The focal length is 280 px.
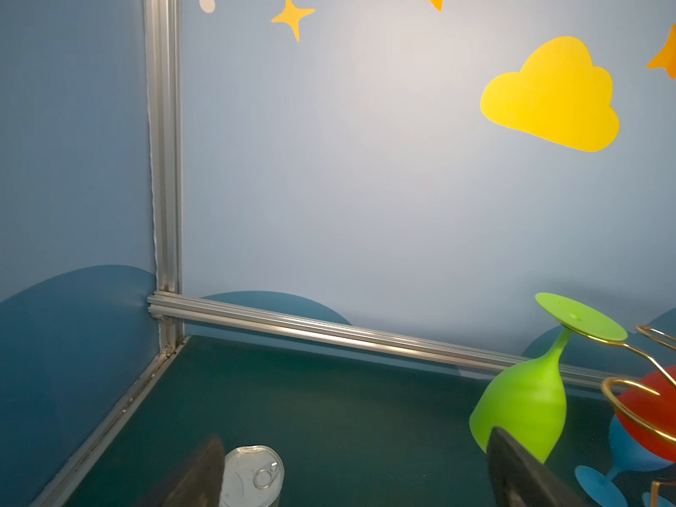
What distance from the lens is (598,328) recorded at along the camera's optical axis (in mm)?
231

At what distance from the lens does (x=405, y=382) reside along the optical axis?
0.561 m

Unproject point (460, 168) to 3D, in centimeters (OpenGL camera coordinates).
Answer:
(21.5, 13.4, -49.7)

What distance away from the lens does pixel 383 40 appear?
44.4cm

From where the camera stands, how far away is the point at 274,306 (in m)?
0.578

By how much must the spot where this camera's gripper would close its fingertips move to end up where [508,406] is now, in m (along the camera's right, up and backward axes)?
(0.168, -0.084, -0.177)

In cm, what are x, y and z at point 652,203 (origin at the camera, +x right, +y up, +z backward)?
(59.4, 8.8, -51.5)

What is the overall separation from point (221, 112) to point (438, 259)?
44.1 cm

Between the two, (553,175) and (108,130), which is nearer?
(108,130)

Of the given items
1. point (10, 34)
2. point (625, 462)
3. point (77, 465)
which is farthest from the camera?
point (625, 462)

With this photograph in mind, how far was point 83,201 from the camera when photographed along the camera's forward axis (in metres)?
0.375

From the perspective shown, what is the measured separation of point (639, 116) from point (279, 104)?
1.947ft

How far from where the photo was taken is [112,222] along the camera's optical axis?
16.69 inches

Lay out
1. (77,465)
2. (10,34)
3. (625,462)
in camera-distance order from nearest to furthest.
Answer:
(10,34), (77,465), (625,462)

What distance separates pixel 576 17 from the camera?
1.422ft

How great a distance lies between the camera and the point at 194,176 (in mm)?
503

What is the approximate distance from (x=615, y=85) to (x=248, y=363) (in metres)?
0.759

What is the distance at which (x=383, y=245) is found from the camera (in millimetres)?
539

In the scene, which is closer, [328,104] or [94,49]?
[94,49]

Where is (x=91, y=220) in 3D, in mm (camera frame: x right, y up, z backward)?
(-315, 38, -390)

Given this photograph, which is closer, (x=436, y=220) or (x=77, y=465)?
(x=77, y=465)

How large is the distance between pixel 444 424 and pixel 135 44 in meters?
0.724

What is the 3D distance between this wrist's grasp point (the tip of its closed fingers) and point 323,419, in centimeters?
41.1

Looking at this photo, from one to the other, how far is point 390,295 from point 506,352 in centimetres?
31.7

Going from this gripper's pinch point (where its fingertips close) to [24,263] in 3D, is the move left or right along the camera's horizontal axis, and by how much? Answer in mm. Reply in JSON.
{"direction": "left", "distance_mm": 326}

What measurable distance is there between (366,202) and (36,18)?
411 millimetres

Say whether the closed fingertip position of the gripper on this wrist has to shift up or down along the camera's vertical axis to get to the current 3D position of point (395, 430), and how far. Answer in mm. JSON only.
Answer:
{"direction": "down", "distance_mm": 220}
